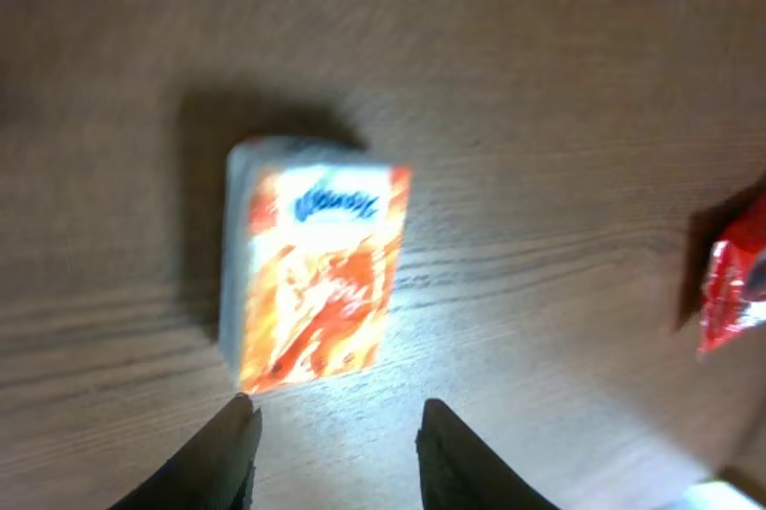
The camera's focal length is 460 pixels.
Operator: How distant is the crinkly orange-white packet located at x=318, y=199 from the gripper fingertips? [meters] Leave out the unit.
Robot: 0.059
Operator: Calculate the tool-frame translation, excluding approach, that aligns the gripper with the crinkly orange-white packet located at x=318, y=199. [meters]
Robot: left by 0.005 / up by 0.033
